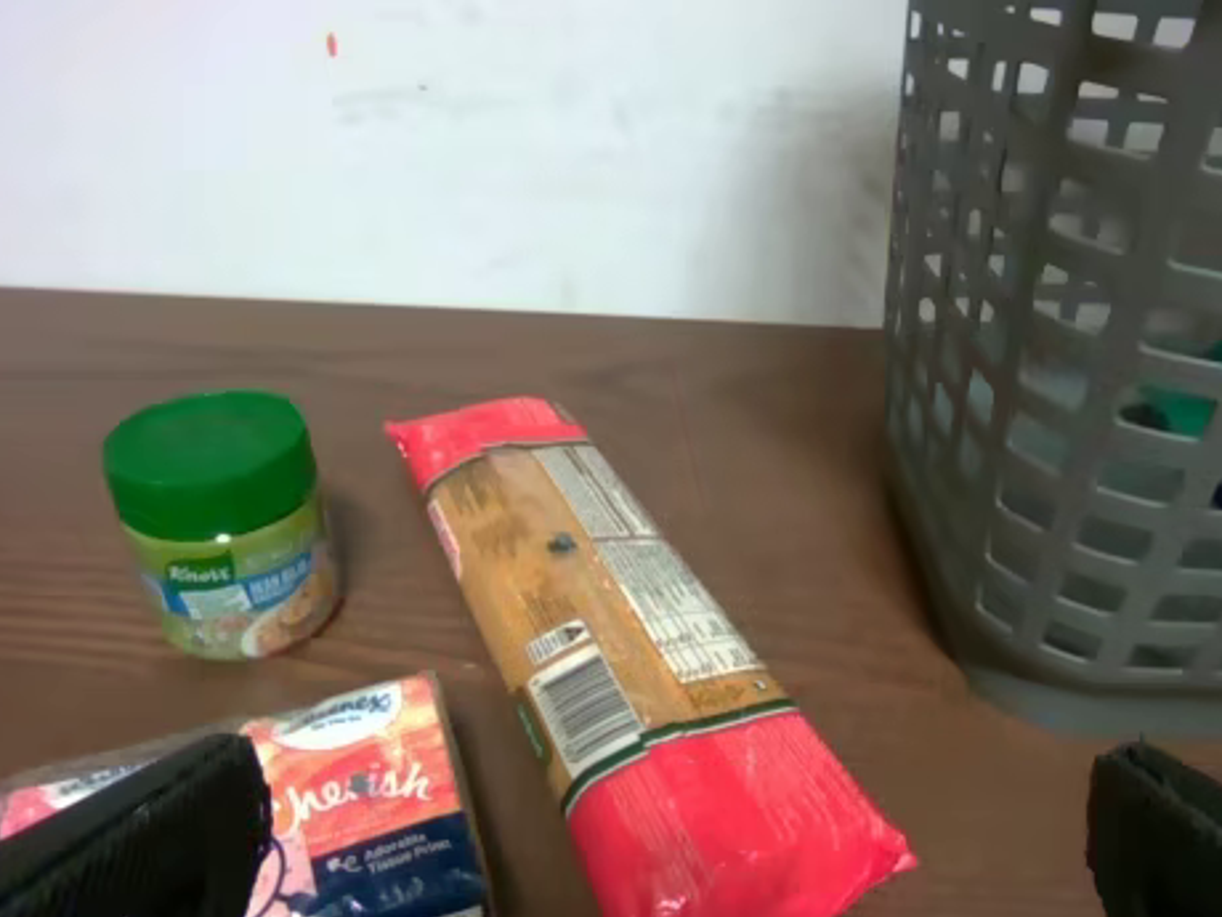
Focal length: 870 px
Query: how long is the jar
Result: 10 centimetres.
